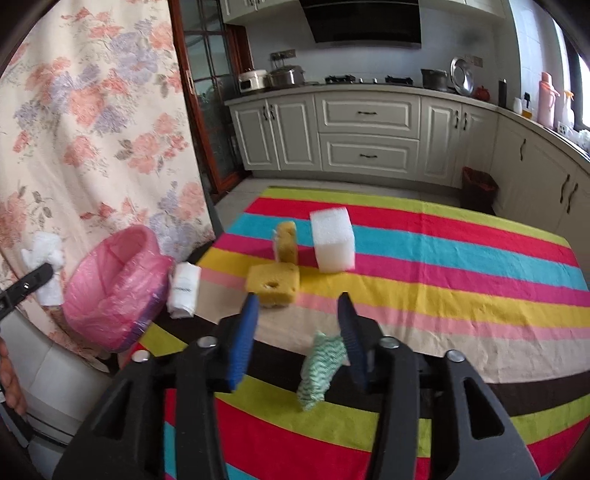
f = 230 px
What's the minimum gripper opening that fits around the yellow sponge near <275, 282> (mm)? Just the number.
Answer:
68
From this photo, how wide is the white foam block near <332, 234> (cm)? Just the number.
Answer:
5.1
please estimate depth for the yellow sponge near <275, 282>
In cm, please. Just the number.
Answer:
28.4
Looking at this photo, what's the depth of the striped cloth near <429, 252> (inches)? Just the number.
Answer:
12.4
